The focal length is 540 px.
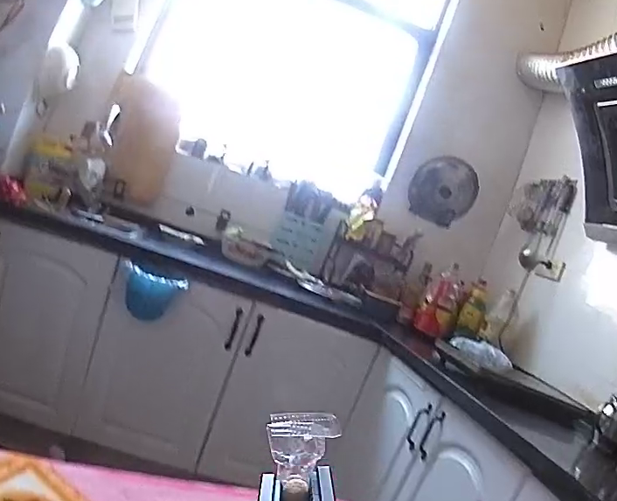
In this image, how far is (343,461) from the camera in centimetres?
158.9

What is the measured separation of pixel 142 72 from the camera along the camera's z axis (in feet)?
6.820

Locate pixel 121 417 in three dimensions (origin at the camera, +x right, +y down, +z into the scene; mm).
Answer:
(-573, 495, 1521)

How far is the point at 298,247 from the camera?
212.8cm

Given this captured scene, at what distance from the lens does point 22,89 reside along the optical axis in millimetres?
1606

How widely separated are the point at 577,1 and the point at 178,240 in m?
2.250

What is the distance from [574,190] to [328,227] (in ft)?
3.252

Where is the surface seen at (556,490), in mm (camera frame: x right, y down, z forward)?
(419, 376, 760)

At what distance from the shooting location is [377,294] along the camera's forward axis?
81.42 inches

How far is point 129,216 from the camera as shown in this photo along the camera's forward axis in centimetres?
195.3

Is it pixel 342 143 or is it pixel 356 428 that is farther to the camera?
pixel 342 143

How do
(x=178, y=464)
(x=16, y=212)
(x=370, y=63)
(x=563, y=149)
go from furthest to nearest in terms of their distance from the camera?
(x=370, y=63)
(x=563, y=149)
(x=178, y=464)
(x=16, y=212)

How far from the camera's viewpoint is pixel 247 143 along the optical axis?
85.83 inches

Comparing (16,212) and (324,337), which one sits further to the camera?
(324,337)

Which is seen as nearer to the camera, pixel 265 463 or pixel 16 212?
pixel 16 212

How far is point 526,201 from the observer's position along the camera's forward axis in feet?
7.077

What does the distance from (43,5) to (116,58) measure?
1.349 ft

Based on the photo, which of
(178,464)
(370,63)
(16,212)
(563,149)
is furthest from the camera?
(370,63)

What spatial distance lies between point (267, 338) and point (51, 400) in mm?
697

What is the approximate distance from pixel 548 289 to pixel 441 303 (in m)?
0.411

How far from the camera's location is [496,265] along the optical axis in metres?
2.188

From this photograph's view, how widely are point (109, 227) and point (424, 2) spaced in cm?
176.9

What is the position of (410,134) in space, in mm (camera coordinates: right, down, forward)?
(424, -500, 2220)
